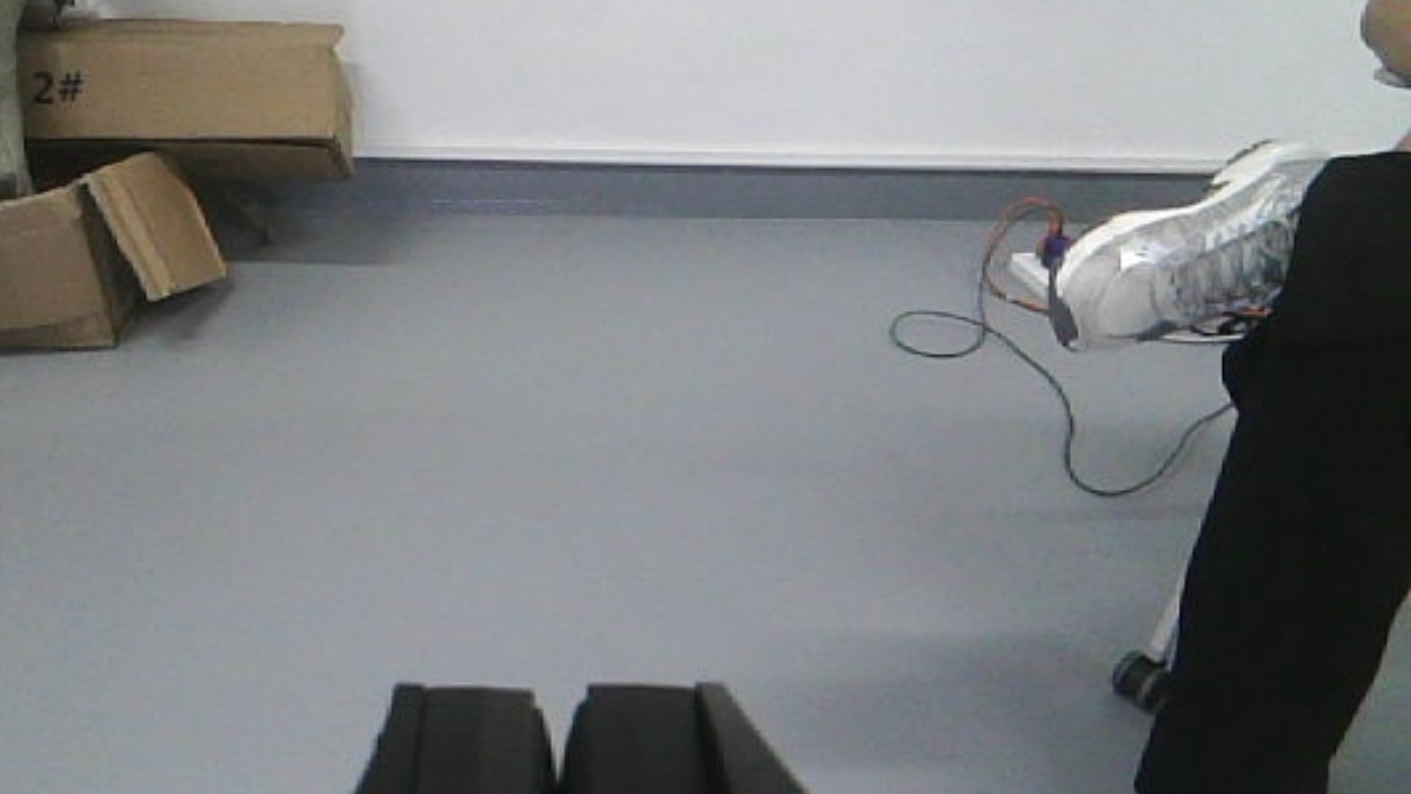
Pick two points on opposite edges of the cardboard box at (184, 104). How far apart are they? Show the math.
Physical span ≈ 25.3 cm
Opposite edges: (183, 165), (187, 21)
Span in the image = √((187 - 183)² + (165 - 21)²) = 144 px
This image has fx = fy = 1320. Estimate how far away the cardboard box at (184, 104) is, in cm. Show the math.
Depth = focal length × physical span / span in the image = 1320 × 25.3 / 144 = 231.9 cm
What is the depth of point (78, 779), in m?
1.33
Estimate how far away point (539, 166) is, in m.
2.52
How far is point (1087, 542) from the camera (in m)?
1.70
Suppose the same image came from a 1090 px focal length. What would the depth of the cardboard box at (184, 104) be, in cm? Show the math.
Depth = focal length × physical span / span in the image = 1090 × 25.3 / 144 = 191.5 cm
